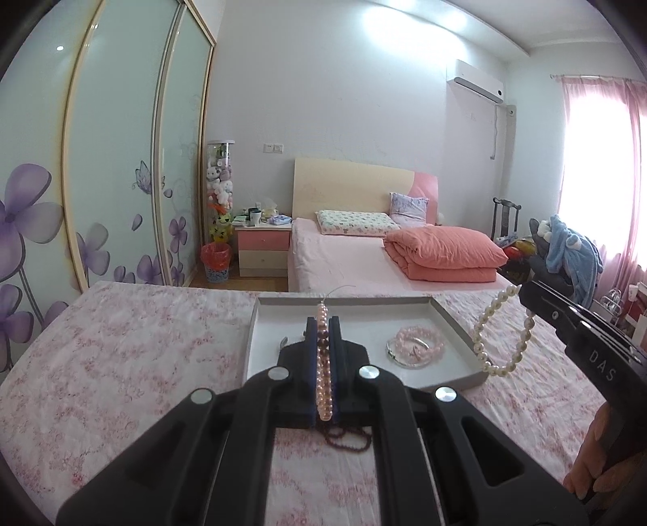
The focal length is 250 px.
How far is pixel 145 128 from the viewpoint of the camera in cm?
100.4

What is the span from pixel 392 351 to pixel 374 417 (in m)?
0.31

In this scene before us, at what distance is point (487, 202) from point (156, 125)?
3490 mm

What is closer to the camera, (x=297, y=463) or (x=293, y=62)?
(x=297, y=463)

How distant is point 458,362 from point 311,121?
89.83 inches

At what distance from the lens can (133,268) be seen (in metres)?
1.08

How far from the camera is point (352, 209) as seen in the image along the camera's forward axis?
2327 millimetres

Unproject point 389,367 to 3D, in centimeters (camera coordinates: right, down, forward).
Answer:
(9.4, 14.4, 31.9)

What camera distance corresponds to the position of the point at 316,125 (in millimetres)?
2060

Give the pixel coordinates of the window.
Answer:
(599, 170)

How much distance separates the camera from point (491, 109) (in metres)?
2.13

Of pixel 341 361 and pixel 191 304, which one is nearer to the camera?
pixel 341 361

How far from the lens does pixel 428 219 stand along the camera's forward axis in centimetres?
239.5

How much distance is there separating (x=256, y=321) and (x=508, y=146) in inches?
140.68

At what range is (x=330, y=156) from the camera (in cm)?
219.1

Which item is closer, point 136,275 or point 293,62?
point 136,275

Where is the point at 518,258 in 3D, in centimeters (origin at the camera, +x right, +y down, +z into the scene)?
(187.9, -5.1, 184.3)

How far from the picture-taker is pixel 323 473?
0.17m
